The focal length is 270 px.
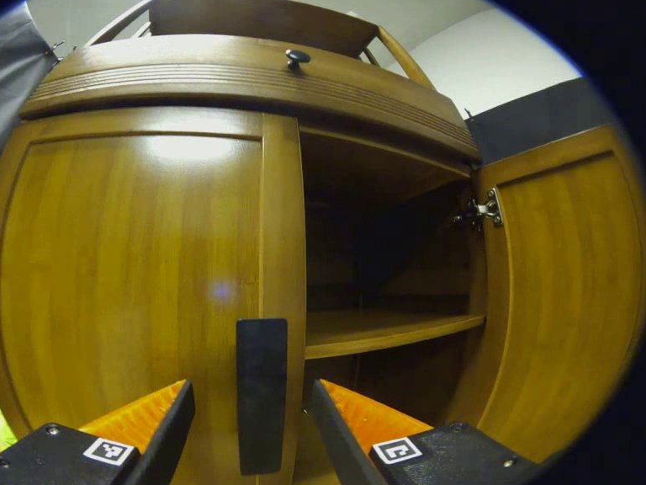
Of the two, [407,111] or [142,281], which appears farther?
[407,111]

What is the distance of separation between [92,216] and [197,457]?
221 mm

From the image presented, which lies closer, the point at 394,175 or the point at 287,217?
the point at 287,217

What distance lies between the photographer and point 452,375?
338 mm

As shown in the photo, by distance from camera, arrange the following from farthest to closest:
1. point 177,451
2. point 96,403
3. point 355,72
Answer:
point 355,72 > point 96,403 > point 177,451

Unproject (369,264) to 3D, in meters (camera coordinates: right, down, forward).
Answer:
(0.101, 0.052, 0.569)

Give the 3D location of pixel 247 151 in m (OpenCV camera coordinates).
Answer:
(-0.053, -0.080, 0.189)

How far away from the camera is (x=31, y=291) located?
0.315 feet

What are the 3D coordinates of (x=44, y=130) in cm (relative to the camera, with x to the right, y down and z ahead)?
(-21.9, -12.1, 11.2)

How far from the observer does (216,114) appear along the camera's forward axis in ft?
0.606

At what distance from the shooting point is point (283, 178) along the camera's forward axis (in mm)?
196

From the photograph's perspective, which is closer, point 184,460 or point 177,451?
point 177,451

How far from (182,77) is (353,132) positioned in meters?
0.175

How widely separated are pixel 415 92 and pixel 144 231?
386 mm

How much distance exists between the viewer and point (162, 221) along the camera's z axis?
15.2cm

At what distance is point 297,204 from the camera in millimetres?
196

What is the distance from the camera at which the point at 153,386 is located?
0.412 feet

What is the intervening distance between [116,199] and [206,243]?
0.075m

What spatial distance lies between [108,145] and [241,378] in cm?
20.7

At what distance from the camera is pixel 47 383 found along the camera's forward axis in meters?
0.084

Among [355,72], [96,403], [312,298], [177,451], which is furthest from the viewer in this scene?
[312,298]

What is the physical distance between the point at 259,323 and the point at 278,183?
11.5cm

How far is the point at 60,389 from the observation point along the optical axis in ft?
0.292
